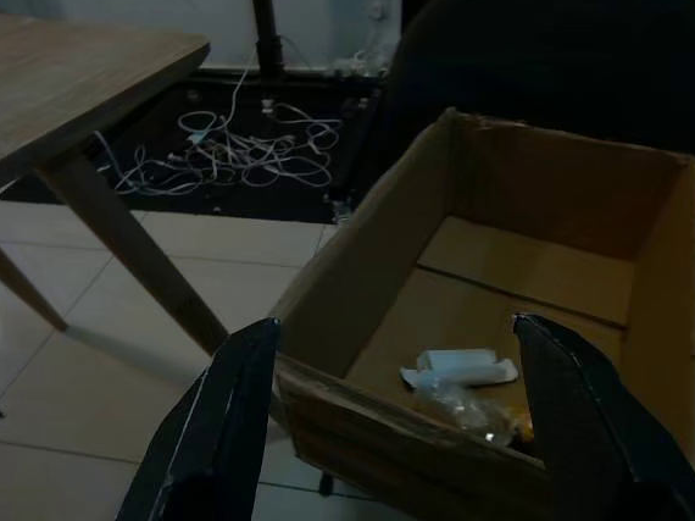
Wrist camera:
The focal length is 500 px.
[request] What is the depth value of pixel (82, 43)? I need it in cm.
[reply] roughly 52.0 centimeters
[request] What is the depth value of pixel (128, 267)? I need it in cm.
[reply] roughly 59.8 centimeters
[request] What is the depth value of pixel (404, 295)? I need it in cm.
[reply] roughly 65.5 centimeters
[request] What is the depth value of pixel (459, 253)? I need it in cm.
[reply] roughly 71.0 centimeters
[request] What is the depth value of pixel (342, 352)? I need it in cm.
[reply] roughly 53.5 centimeters
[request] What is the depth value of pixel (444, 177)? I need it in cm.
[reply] roughly 71.9 centimeters
